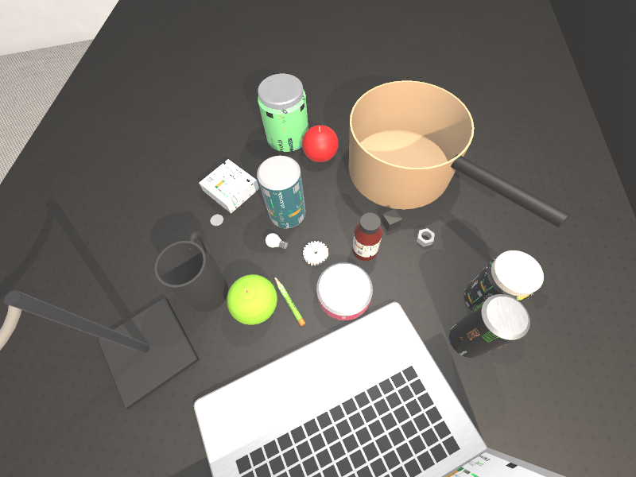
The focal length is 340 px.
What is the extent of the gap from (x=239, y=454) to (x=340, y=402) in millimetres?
144

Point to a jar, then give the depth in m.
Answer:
(283, 111), 0.600 m

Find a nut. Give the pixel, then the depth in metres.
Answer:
(425, 233), 0.586 metres

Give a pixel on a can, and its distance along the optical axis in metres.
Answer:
(490, 326), 0.386 metres

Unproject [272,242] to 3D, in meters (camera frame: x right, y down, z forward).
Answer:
(-0.076, 0.006, 0.573)

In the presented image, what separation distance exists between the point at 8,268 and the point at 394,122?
75.1 cm

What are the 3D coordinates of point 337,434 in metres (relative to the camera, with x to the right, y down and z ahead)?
(0.025, 0.255, 0.447)

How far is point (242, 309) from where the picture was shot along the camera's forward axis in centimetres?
47.9

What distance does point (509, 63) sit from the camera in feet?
2.602

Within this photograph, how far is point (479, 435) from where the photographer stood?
44.1 cm

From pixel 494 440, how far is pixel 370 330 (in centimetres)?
20.7

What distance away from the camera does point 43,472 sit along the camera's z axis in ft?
1.474

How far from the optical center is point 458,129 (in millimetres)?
604

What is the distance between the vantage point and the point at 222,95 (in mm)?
778

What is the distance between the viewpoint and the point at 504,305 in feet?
1.295

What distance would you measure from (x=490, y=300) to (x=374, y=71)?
2.016 feet

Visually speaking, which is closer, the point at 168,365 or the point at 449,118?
the point at 168,365

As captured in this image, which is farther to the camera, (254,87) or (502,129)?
(254,87)

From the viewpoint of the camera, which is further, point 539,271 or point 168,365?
point 168,365

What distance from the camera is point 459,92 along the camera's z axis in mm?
754
